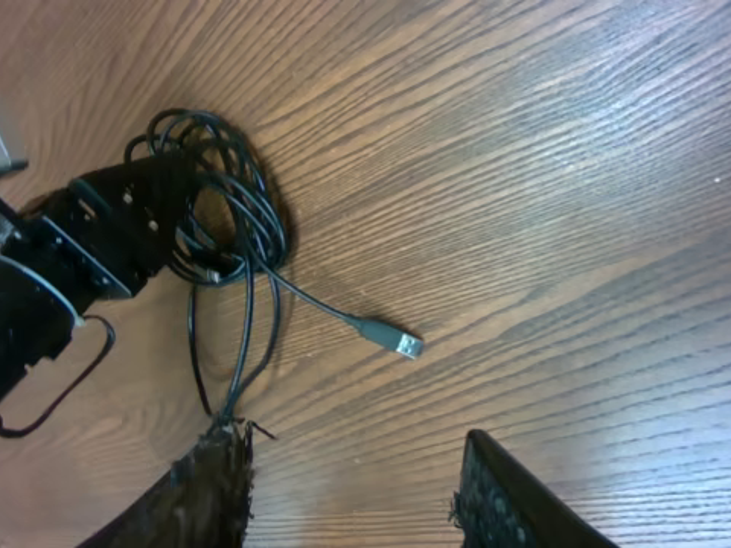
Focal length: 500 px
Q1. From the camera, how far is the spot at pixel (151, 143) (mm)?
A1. 376

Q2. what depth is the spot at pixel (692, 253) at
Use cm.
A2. 22.5

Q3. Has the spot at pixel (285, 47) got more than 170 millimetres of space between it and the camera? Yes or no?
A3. Yes

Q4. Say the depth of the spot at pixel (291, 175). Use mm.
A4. 330

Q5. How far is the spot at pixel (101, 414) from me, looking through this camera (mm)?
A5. 524

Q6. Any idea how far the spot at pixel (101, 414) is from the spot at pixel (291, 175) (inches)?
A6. 14.7

